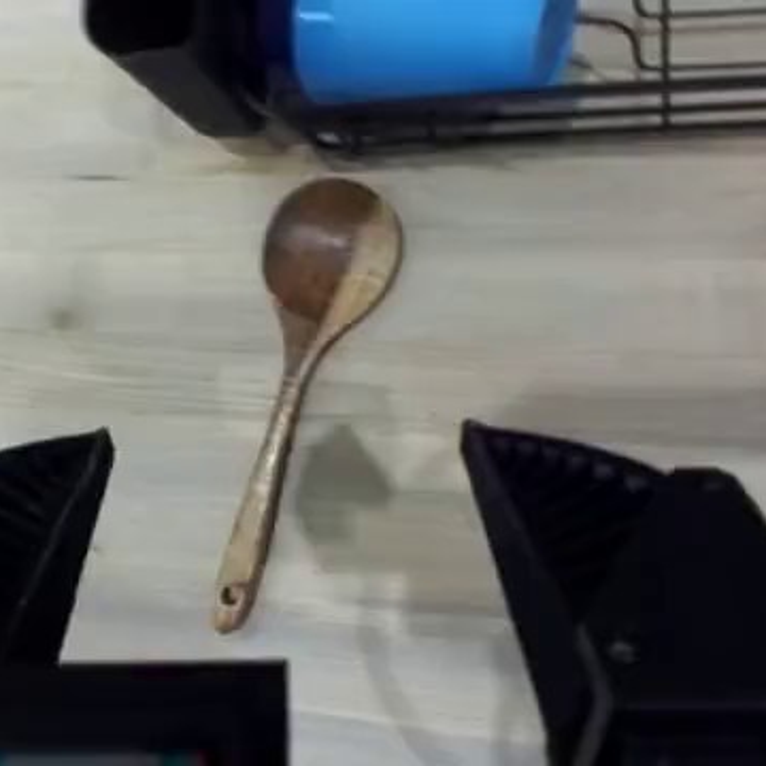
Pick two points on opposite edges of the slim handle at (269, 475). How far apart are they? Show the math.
Actual size ~ 14.4 cm
Endpoints: (223, 633), (303, 364)
Apparent size = sqrt((303 - 223)**2 + (633 - 364)**2) = 281 px
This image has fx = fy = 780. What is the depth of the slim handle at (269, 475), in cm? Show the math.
Depth = focal length * actual size / apparent size = 780 * 14.4 / 281 = 40.0 cm
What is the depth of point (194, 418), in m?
0.424
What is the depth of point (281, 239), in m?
0.406
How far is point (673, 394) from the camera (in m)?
0.368
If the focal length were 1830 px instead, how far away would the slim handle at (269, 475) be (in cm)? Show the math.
Depth = focal length * actual size / apparent size = 1830 * 14.4 / 281 = 93.8 cm
